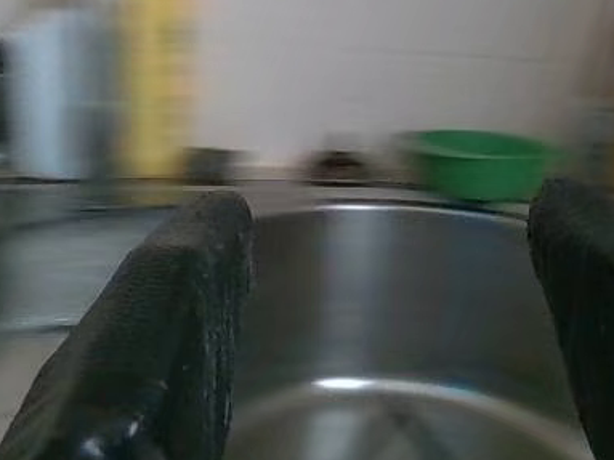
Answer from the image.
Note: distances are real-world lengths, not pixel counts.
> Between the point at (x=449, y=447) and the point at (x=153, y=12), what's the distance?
approximately 0.397 m
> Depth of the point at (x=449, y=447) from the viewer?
approximately 0.492 m
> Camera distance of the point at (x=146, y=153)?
approximately 0.516 m
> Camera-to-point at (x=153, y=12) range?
approximately 0.491 m
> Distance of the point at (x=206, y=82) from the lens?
approximately 0.556 m
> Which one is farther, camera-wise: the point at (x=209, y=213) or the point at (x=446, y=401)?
the point at (x=446, y=401)
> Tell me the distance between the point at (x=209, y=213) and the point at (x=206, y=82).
approximately 0.489 m
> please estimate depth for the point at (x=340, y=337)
approximately 0.521 m
